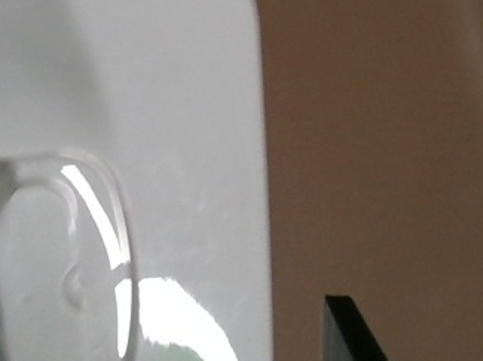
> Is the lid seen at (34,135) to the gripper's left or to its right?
left
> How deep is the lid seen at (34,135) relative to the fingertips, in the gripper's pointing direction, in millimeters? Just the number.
86
